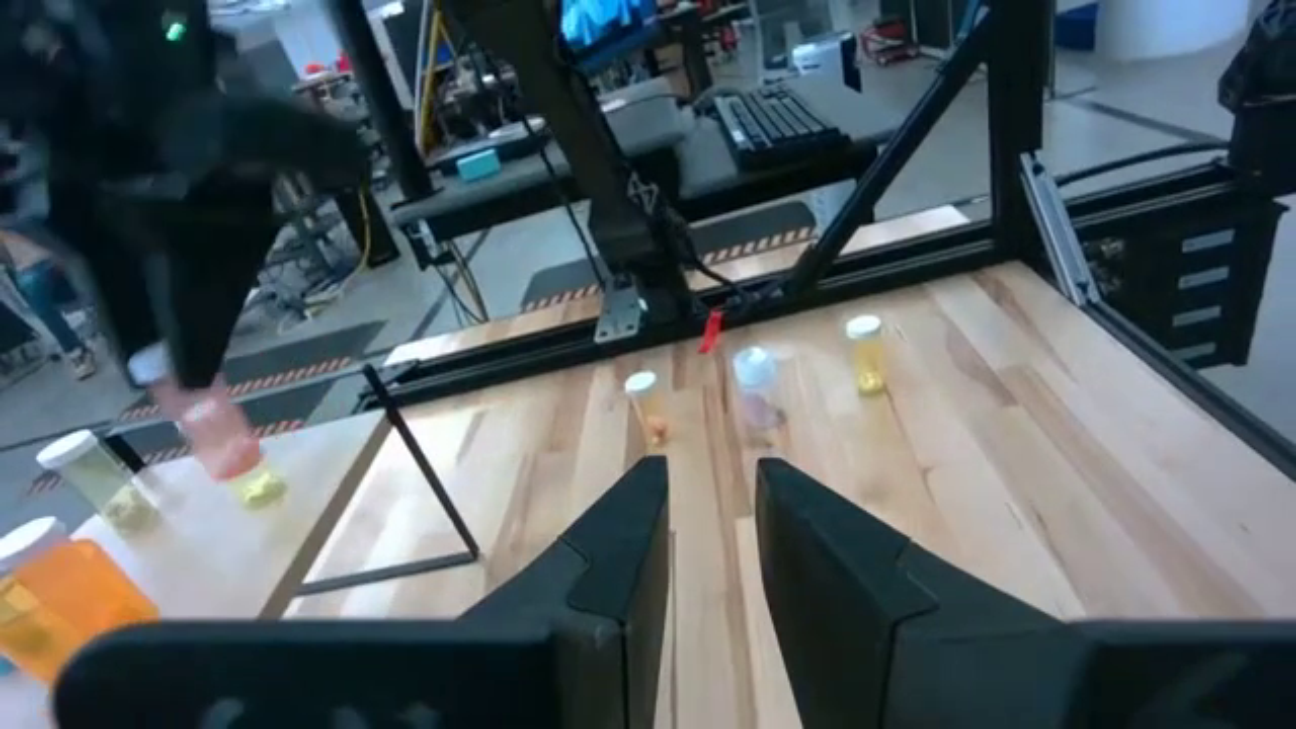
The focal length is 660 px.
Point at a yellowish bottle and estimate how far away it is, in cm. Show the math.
Position in the image: (865, 337)
Edges: (862, 316), (873, 394)
Span in the image = sqrt((873 - 862)^2 + (394 - 316)^2) = 79 px
Real span: about 6.7 cm
Distance from the camera = focal length * real span / span in the image = 660 * 6.7 / 79 = 56.0 cm
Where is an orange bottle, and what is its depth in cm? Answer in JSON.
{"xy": [69, 598], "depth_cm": 26.5}
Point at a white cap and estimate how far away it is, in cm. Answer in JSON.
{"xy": [77, 442], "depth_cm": 37.0}
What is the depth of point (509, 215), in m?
0.98
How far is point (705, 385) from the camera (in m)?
0.62
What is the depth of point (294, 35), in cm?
411.3
